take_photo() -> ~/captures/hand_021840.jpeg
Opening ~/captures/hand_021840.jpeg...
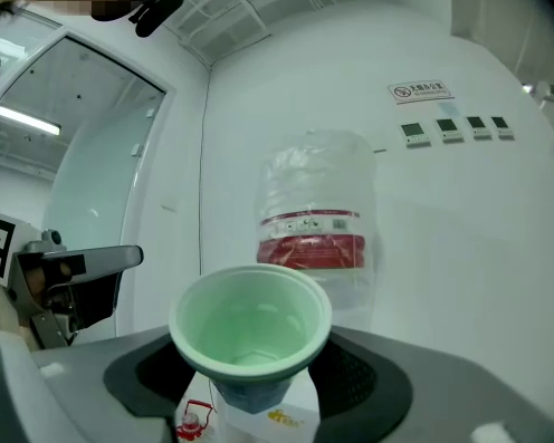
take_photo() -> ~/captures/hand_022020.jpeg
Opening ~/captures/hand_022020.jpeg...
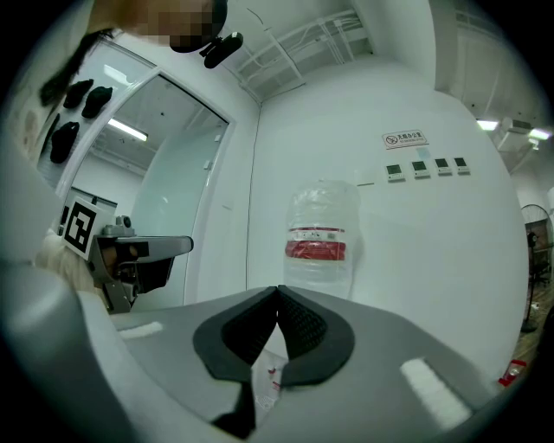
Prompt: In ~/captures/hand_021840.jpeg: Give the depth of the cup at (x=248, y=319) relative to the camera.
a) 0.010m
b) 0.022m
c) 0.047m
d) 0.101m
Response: d) 0.101m

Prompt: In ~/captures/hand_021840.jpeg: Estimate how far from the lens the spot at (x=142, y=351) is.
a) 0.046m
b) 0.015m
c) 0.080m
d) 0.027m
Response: a) 0.046m

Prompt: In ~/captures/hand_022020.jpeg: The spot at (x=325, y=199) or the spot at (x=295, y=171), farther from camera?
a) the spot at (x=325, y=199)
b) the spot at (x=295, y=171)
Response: b) the spot at (x=295, y=171)

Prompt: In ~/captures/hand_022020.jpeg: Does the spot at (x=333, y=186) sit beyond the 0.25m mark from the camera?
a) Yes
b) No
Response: a) Yes

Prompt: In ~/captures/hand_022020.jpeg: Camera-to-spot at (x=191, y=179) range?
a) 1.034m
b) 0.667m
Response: a) 1.034m

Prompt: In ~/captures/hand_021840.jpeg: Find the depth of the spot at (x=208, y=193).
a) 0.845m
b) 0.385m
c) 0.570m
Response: a) 0.845m

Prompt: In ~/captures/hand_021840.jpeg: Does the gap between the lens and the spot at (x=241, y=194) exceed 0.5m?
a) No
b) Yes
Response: b) Yes

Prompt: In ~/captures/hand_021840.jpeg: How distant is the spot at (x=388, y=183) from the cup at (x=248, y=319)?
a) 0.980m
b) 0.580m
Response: b) 0.580m

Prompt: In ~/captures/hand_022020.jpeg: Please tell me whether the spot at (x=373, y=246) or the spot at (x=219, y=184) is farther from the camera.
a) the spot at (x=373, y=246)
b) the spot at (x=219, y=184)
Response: b) the spot at (x=219, y=184)

